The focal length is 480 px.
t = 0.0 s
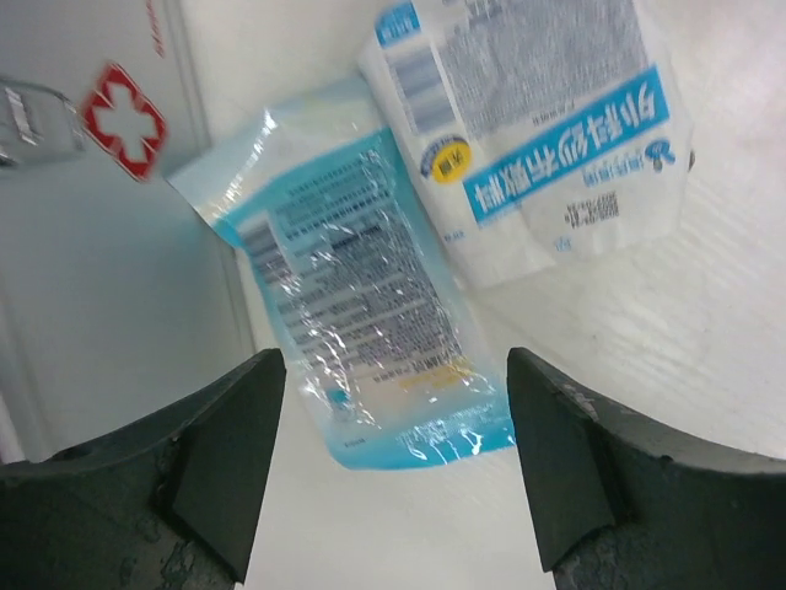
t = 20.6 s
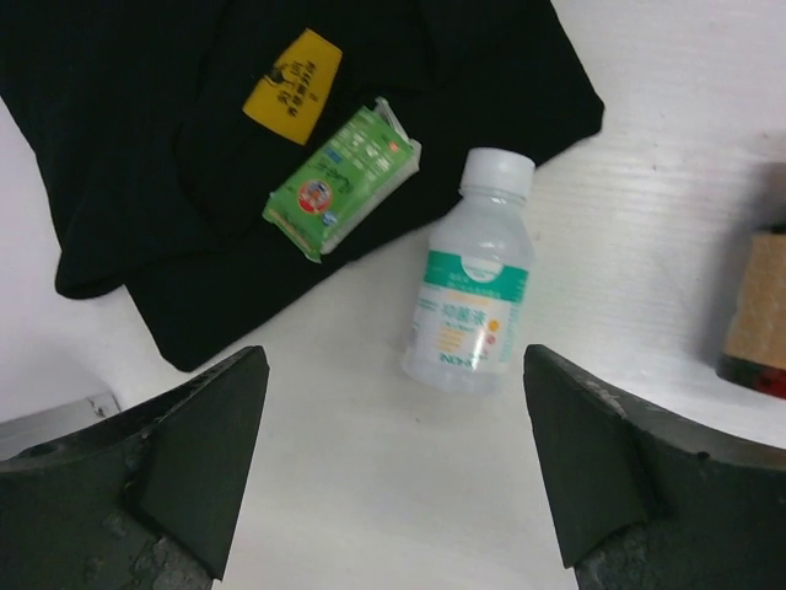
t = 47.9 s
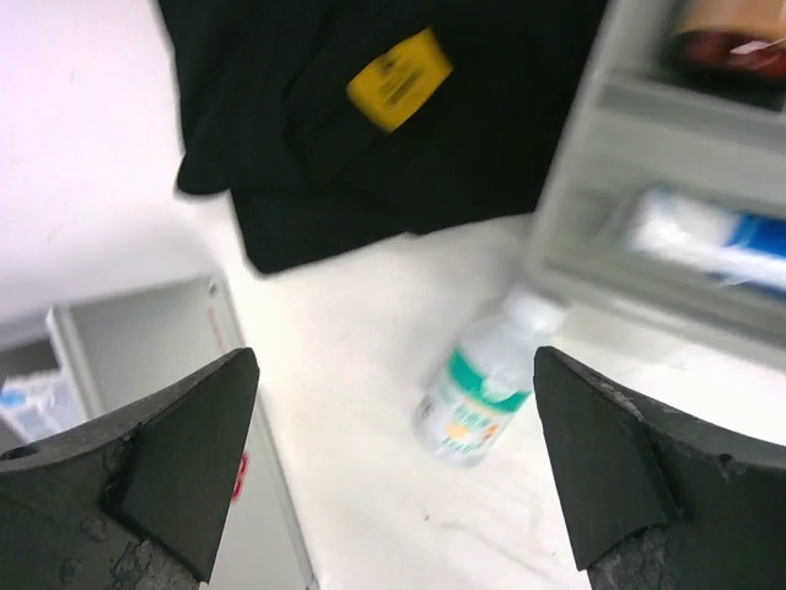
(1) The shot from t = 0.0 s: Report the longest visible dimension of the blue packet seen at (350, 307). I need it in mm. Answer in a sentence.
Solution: That's around 181 millimeters.
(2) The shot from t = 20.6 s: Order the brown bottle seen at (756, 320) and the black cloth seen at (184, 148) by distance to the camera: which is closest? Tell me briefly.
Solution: Looks like the brown bottle.
